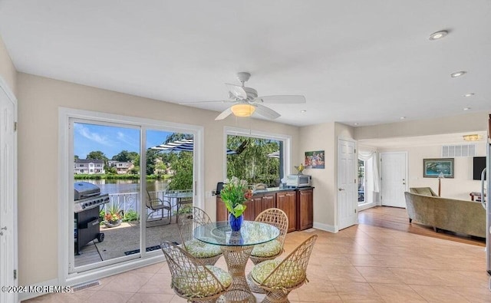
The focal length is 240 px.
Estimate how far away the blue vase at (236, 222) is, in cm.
265.0
